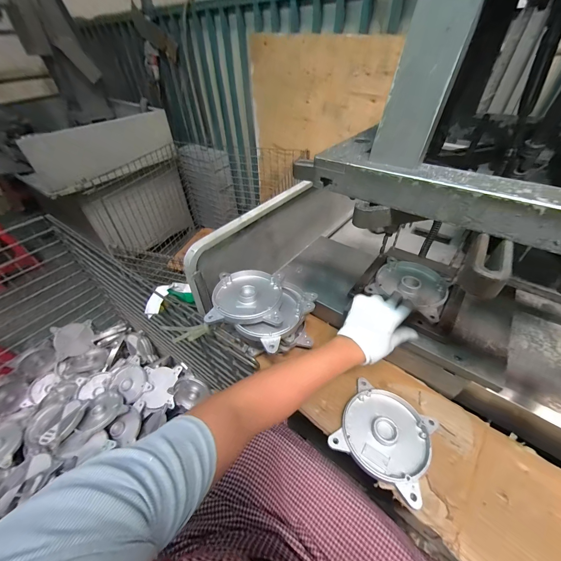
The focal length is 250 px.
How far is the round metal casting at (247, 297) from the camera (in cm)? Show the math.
Edges: (204, 319), (281, 319)
Physical span ≈ 16.2 cm
Span in pixels = 281 - 204 = 77 px
Distance = focal length * physical span / span in pixels = 250 * 16.2 / 77 = 52.6 cm
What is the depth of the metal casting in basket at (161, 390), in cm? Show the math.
Edges: (138, 400), (181, 367)
Physical span ≈ 19.1 cm
Span in pixels = sqrt((181 - 138)^2 + (400 - 367)^2) = 54 px
Distance = focal length * physical span / span in pixels = 250 * 19.1 / 54 = 88.4 cm
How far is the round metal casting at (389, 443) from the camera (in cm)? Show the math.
Edges: (327, 438), (422, 503)
Physical span ≈ 19.9 cm
Span in pixels = sqrt((422 - 327)^2 + (503 - 438)^2) = 115 px
Distance = focal length * physical span / span in pixels = 250 * 19.9 / 115 = 43.3 cm
